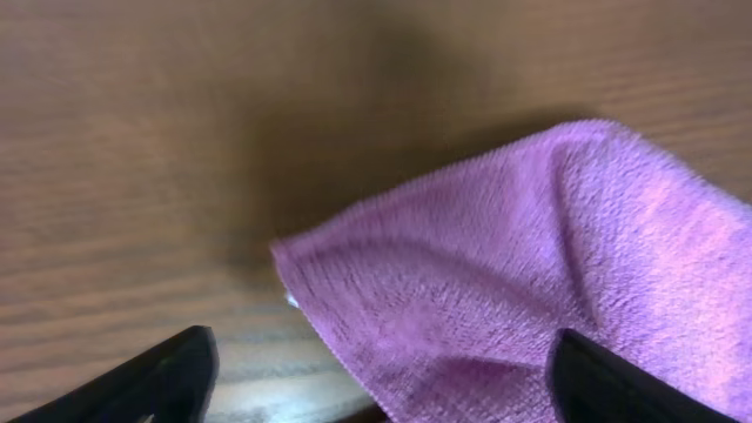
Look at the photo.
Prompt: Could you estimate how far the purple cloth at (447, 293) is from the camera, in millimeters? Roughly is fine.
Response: Roughly 155 mm.

